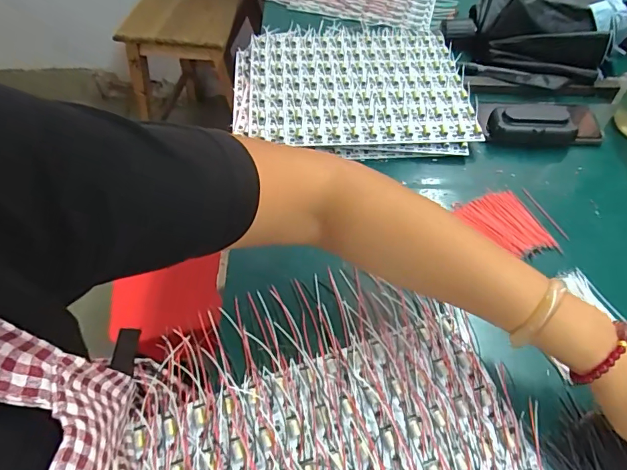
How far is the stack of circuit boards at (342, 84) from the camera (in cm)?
61.7
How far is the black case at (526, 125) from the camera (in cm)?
56.8
